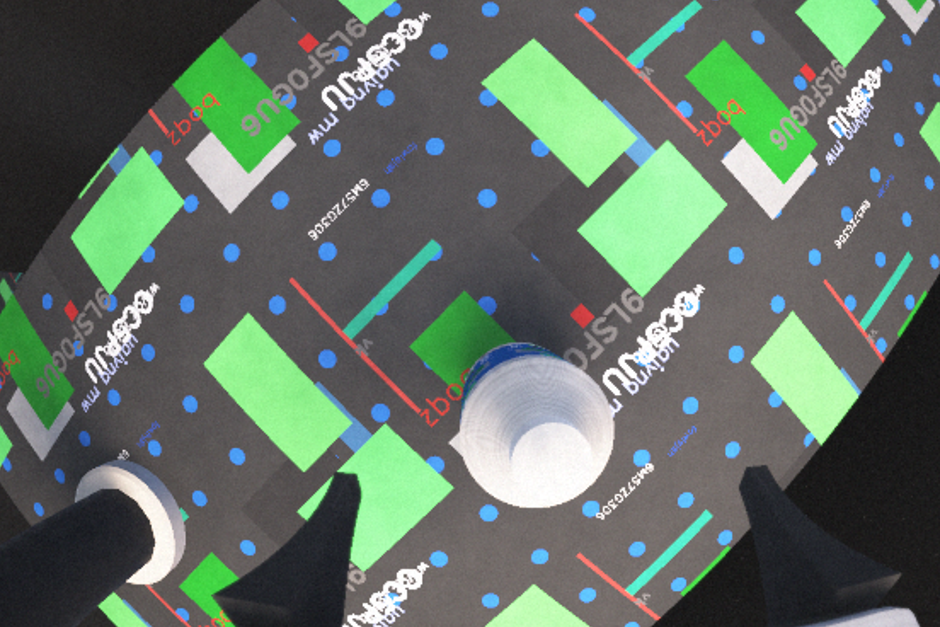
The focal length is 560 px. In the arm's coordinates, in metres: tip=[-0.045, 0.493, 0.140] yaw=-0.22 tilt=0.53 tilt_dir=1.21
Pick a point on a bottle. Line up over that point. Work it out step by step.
Bottle: at (542, 437)
Where the gripper would land: (530, 435)
Gap right in the image ~ 0.004 m
Gap up in the image ~ -0.001 m
Image right, in the arm's axes = (cos(yaw), sin(yaw)) = (cos(-0.22), sin(-0.22)) = (0.976, -0.218)
Image up, in the arm's axes = (-sin(yaw), cos(yaw)) = (0.218, 0.976)
Move = gap right * image right + gap up * image up = 0.004 * (0.976, -0.218) + (-0.001) * (0.218, 0.976) = (0.004, -0.002) m
Target = tip + move = (-0.045, 0.493) + (0.004, -0.002) = (-0.041, 0.491) m
Length of the move = sqrt(0.004**2 + (-0.002)**2) = 0.004 m
Lined up to begin with (within 0.02 m)? 0.004 < 0.02, so yes
